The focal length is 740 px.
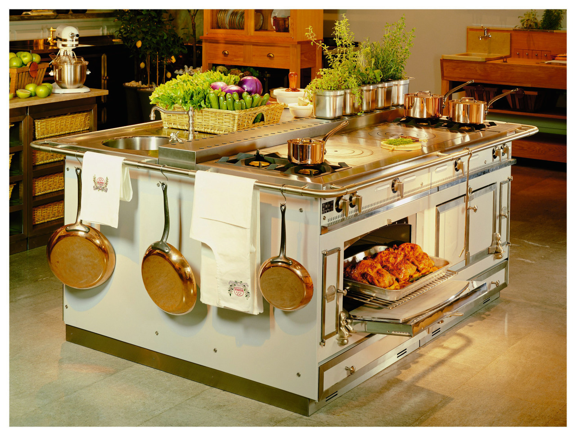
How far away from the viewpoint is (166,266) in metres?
3.08

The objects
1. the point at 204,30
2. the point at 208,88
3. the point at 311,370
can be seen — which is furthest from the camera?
the point at 204,30

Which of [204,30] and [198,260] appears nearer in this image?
[198,260]

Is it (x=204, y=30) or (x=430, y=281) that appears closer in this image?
(x=430, y=281)

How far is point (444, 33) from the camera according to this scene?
8172 mm

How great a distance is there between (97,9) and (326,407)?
6.07 meters

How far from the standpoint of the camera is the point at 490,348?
3588 mm

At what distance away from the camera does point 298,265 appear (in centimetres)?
277

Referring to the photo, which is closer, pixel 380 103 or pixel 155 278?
pixel 155 278

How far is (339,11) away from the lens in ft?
28.7

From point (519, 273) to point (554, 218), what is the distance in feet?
4.58

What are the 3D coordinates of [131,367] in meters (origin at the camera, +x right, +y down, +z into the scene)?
(-0.71, 0.68, 3.35)

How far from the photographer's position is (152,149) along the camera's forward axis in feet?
12.2

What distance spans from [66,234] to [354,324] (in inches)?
52.7

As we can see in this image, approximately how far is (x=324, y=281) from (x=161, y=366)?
3.19 feet

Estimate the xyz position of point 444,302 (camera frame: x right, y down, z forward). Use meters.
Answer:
(0.65, 0.35, 3.08)

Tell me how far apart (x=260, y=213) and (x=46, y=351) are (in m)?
1.35

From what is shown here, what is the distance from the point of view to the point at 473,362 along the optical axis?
3422mm

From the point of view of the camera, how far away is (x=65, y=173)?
3441mm

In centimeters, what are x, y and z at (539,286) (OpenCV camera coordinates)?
(150, 41, 442)

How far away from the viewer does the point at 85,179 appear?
320 cm

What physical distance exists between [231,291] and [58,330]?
4.16 ft

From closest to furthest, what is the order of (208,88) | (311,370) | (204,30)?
(311,370) < (208,88) < (204,30)
